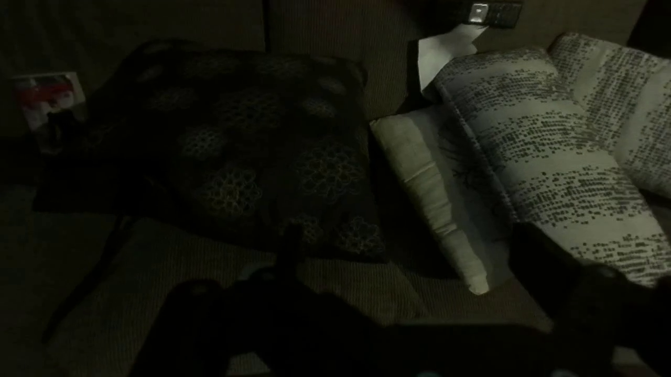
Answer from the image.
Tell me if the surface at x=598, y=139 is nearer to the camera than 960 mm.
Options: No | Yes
Yes
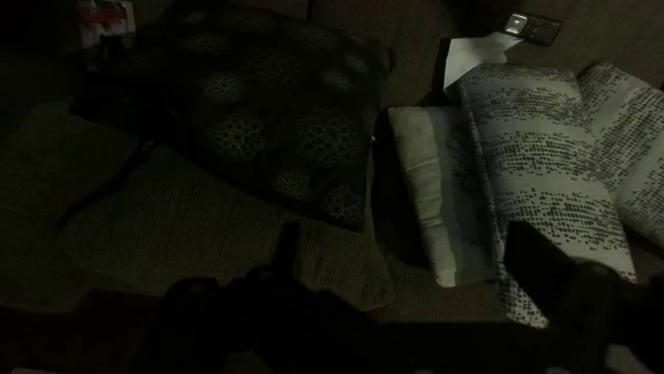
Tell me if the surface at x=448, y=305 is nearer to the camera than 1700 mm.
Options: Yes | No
Yes
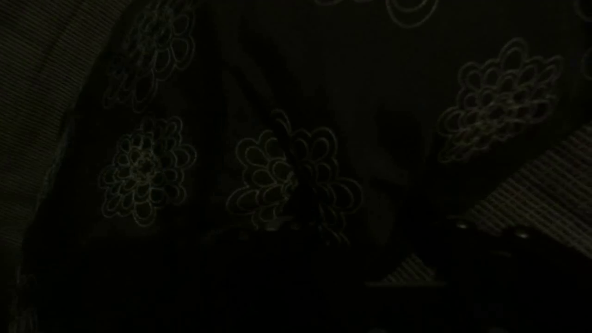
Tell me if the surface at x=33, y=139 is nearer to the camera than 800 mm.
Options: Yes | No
Yes
